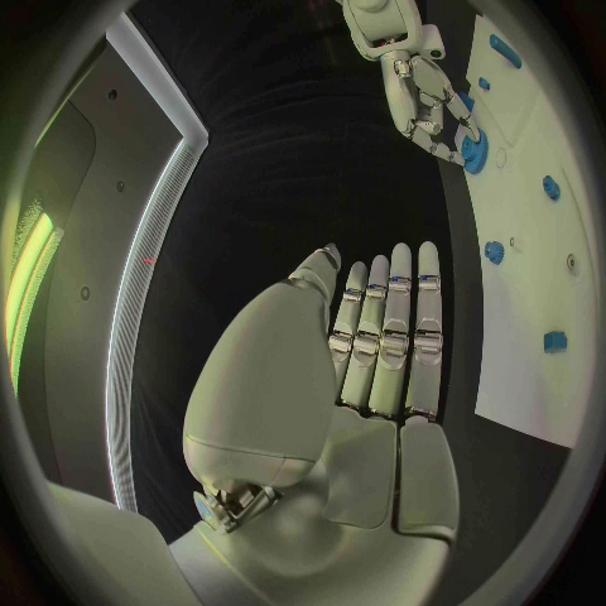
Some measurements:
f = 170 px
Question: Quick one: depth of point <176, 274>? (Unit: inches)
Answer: It's about 32.0 in away.

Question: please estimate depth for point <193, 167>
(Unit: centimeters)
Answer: I'd say 103.6 cm.

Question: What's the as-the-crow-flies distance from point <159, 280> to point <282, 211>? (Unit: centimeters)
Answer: That's roughly 86.0 cm.

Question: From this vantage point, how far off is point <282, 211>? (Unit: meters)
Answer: Its depth is about 0.698 m.

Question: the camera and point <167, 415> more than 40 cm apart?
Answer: Yes.

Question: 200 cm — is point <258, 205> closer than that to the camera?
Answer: Yes.

